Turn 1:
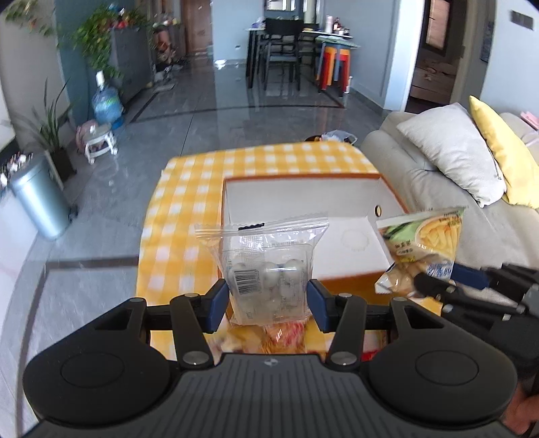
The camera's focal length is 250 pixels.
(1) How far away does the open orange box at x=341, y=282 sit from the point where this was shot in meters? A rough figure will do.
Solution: Around 0.28 metres.
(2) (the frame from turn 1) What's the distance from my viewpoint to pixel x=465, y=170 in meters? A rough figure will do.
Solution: Around 0.58 metres.
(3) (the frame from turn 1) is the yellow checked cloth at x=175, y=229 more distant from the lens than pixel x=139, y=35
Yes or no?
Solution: No.
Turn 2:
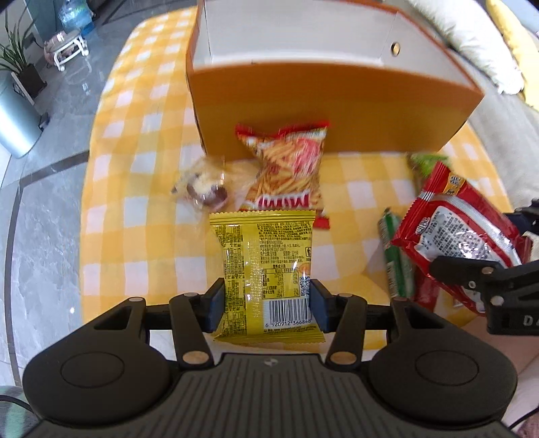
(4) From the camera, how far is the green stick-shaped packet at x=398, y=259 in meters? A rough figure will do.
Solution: Around 0.20 metres.
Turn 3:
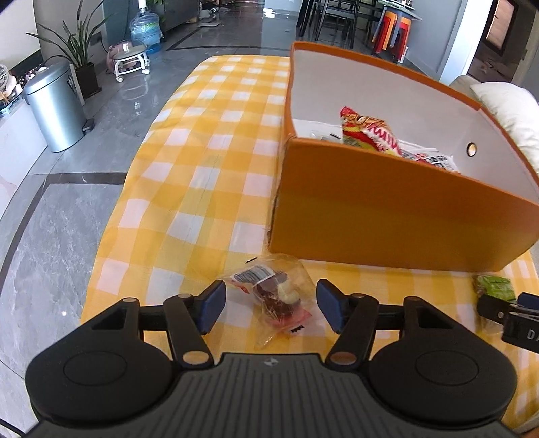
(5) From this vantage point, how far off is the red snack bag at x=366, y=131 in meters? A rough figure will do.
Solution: Around 0.20 metres.
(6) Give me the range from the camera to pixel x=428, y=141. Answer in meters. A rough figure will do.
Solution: Around 0.32 metres.
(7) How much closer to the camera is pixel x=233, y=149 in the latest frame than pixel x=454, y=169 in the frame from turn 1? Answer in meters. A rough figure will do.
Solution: 0.33 metres.
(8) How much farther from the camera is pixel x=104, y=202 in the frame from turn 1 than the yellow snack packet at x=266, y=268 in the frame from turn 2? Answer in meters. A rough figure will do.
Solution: 1.01 metres.
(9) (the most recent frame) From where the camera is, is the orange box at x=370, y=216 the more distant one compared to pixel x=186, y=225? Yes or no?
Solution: No.
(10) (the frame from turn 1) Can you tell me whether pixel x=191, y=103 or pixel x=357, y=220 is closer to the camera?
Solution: Pixel x=357, y=220.
